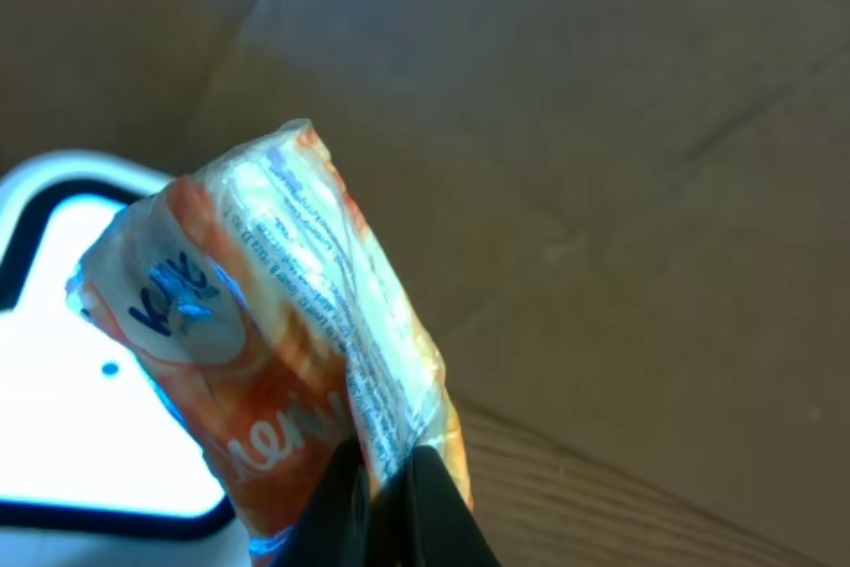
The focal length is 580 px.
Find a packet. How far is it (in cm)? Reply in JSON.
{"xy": [234, 280], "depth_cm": 8.4}
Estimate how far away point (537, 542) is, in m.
0.288
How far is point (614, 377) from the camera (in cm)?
31.6
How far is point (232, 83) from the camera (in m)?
0.205
